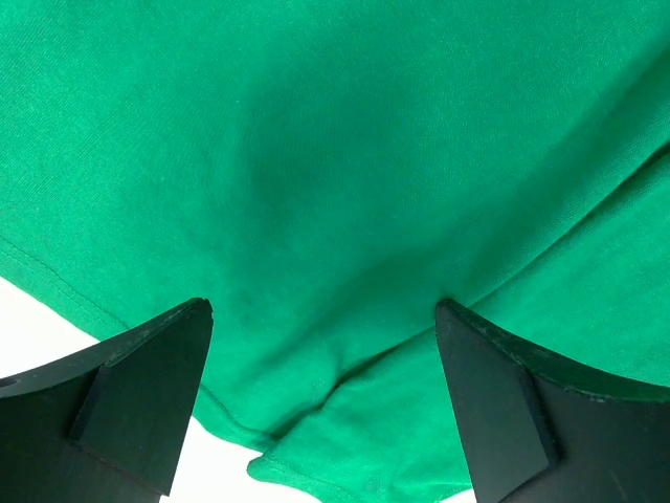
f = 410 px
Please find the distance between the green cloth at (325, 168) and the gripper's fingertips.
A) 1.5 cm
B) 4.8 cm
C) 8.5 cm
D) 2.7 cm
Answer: B)
